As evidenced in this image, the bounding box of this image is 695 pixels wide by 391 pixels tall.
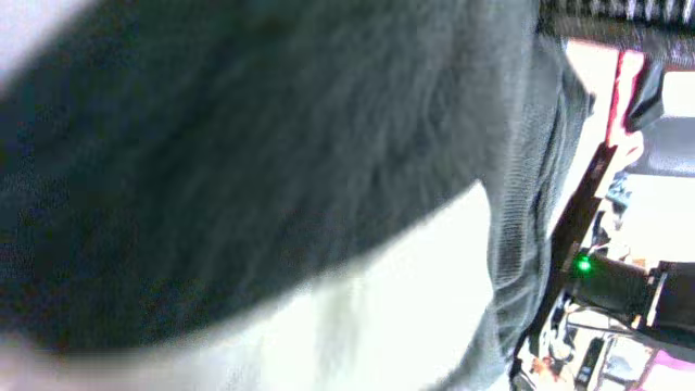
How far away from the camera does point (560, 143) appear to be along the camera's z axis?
0.844 ft

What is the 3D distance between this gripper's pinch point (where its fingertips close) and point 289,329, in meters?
0.028

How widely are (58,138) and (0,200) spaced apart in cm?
1.4

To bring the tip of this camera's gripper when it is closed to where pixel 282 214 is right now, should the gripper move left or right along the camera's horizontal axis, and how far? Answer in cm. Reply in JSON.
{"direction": "left", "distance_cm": 1.9}

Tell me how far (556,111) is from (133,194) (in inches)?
10.22

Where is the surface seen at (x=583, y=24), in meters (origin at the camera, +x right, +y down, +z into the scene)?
(0.088, -0.064, 0.131)

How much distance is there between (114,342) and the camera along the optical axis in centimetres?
8.0

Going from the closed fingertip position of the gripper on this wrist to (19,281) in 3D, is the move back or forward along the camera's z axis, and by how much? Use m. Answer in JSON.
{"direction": "back", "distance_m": 0.028}

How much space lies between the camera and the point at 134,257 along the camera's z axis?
0.081m

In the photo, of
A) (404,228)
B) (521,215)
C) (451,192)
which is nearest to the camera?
(404,228)

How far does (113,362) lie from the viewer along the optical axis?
0.261 feet

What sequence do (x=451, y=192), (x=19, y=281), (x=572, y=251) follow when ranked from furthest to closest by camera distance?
(x=572, y=251) → (x=451, y=192) → (x=19, y=281)

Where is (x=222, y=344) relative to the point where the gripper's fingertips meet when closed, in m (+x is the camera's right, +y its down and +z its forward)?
(-0.035, 0.008, 0.003)

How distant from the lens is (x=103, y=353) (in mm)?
78

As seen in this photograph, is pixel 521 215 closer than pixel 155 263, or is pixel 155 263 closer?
pixel 155 263

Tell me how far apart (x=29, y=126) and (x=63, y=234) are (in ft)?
0.071

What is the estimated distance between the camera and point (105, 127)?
0.074 m

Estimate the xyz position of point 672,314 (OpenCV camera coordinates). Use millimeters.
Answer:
(301, 110, 325)

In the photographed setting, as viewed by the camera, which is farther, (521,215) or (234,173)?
(521,215)

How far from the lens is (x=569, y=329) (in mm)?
415

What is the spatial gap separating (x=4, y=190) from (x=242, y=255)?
52 millimetres

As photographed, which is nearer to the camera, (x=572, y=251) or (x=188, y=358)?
(x=188, y=358)

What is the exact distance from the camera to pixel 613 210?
44.7 centimetres

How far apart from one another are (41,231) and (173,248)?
0.084 feet

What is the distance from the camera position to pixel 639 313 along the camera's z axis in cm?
34.7

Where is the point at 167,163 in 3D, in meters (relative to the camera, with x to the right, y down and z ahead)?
(-0.043, -0.008, 0.084)
